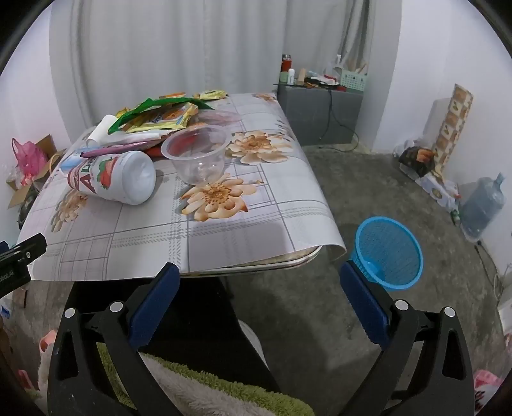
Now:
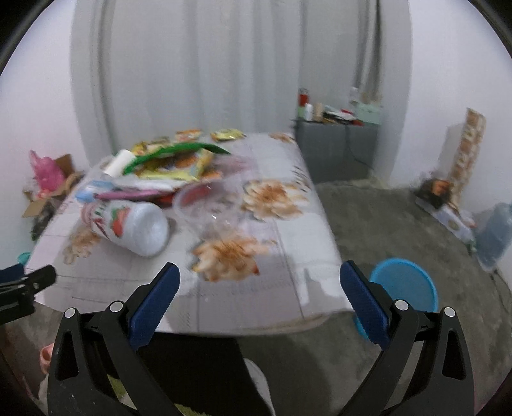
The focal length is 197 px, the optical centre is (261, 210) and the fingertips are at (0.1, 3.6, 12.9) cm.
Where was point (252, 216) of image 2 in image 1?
[238, 161]
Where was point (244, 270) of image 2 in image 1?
[232, 209]
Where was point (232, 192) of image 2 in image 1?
[218, 142]
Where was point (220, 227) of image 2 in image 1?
[207, 171]
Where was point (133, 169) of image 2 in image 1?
[119, 127]
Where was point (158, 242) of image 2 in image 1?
[147, 189]
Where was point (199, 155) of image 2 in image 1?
[185, 108]
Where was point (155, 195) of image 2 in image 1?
[142, 145]
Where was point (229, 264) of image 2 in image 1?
[217, 205]
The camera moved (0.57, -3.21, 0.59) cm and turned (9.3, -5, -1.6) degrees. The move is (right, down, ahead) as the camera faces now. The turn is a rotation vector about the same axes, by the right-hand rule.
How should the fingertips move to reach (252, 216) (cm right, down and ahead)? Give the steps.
In image 1: (238, 161)
Lens distortion: small
Without the rotation = (238, 161) rotated by (-9.3, 5, 1.6) degrees = (257, 194)
Parallax in y = 194 - 216 = -22 px
Pixels from centre = 194 - 210 = -16 px
Depth = (focal length * move down - pixels from centre * move ahead) / parallax = (197 * (-3.21) - (-16) * 0.59) / (-22) = (-632.37 - (-9.44)) / (-22) = -622.93 / (-22) = 28.3 cm
Right of the camera = (x - centre x) * depth / focal length = (252 - 261) * 28.3 / 197 = -1.3 cm
Down from the camera = (y - centre y) * depth / focal length = (216 - 210) * 28.3 / 197 = 0.9 cm
Offset = (right, down, depth) - fingertips = (-1.3, 0.9, 28.3) - (0.1, 3.6, 12.9) = (-1.4, -2.7, 15.4) cm
Between the fingers? no
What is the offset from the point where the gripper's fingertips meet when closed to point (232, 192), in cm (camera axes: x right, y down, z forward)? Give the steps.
In image 1: (218, 142)
Lens distortion: too large to triangulate
Depth by eye ~ 32.6 cm
Right of the camera = (x - centre x) * depth / focal length = (232 - 261) * 32.6 / 197 = -4.8 cm
Down from the camera = (y - centre y) * depth / focal length = (192 - 210) * 32.6 / 197 = -3.0 cm
Offset = (right, down, depth) - fingertips = (-4.8, -3.0, 32.6) - (0.1, 3.6, 12.9) = (-4.9, -6.6, 19.7) cm
Between the fingers? no
